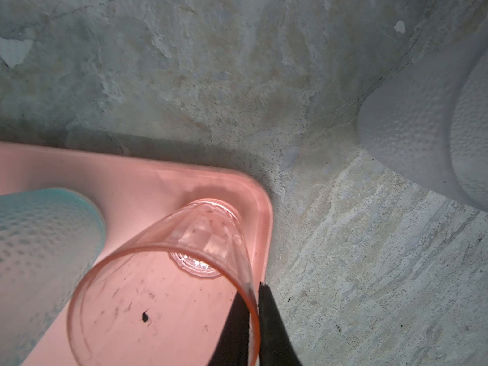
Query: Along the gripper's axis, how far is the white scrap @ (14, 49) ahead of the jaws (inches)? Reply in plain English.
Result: Along where the gripper points, the separation between its tips and the white scrap @ (14, 49) is 3.1 inches.
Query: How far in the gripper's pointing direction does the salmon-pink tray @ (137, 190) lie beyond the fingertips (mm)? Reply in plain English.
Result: To be level with the salmon-pink tray @ (137, 190), the gripper must still advance 65 millimeters.
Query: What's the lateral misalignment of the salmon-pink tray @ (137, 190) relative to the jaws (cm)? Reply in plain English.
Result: Seen from the wrist camera, the salmon-pink tray @ (137, 190) is offset from the fingertips by 8.0 centimeters to the left.
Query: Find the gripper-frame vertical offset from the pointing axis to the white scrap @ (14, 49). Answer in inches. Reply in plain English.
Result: In the gripper's own frame, the vertical correction needed to align with the white scrap @ (14, 49) is 3.8 inches up.
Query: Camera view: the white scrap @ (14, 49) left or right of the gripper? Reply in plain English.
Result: Relative to my fingers, the white scrap @ (14, 49) is on my left.
